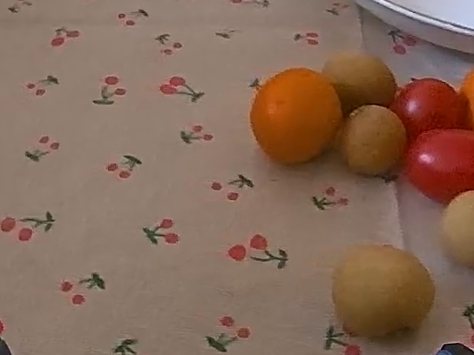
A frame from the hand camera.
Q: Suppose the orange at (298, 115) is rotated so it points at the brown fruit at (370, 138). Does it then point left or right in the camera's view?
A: right
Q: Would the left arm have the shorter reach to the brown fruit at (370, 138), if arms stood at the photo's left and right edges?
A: no
